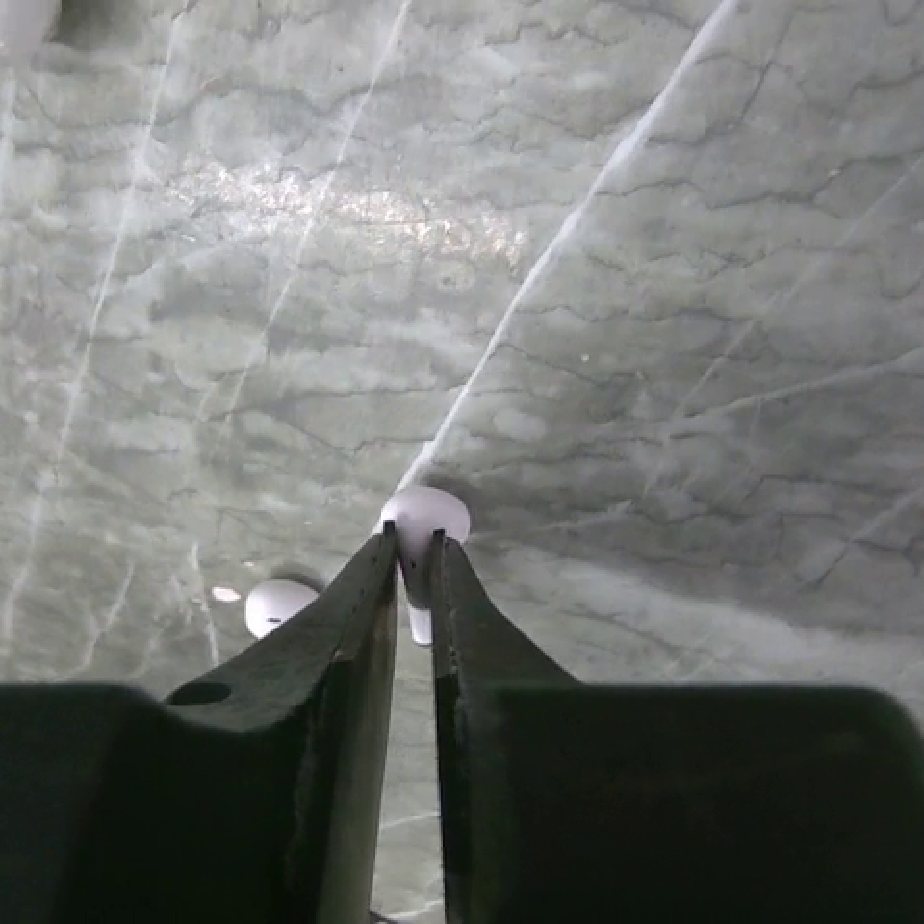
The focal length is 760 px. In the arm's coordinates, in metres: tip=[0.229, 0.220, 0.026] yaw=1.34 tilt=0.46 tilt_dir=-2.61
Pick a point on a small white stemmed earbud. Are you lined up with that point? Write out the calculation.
Small white stemmed earbud: pixel (424, 516)
Spot straight below the gripper: (433, 521)
Offset right in the image ≈ -0.002 m
Offset up in the image ≈ 0.000 m
Image right, in the arm's axes = (cos(yaw), sin(yaw)) = (cos(1.34), sin(1.34)) = (0.229, 0.973)
Image up, in the arm's axes = (-sin(yaw), cos(yaw)) = (-0.973, 0.229)
Move = offset right · image right + offset up · image up = -0.002 · (0.229, 0.973) + 0.000 · (-0.973, 0.229) = (0.000, -0.002) m
Target = tip + move = (0.229, 0.220) + (0.000, -0.002) = (0.229, 0.218) m
Distance to move = √(0.000² + (-0.002)²) = 0.002 m
Lined up (within 0.02 m)? 0.002 < 0.02, so yes
